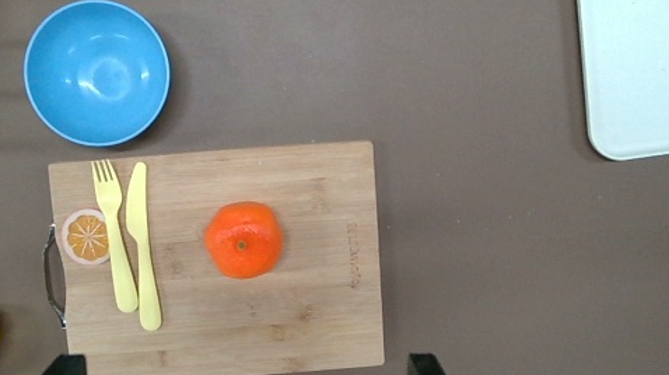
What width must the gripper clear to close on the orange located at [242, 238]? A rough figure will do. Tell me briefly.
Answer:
7 cm or so.
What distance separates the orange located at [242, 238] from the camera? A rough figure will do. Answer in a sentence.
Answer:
The orange located at [242, 238] sits about 49 cm away.
